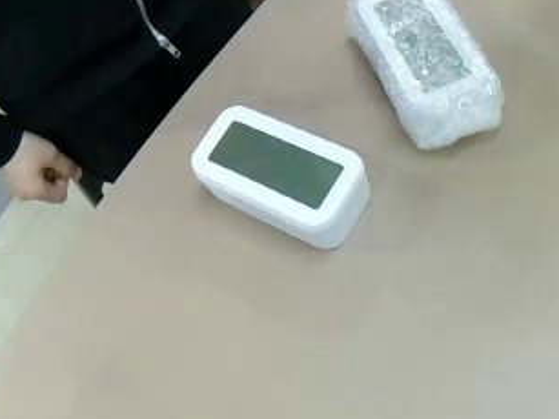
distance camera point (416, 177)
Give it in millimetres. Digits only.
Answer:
523
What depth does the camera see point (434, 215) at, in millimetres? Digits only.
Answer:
504
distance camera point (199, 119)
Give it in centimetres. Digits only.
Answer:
60.9
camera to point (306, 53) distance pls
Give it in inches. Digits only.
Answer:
24.0
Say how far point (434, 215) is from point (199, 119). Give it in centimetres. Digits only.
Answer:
23.9
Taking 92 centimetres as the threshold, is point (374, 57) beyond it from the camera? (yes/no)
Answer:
No.
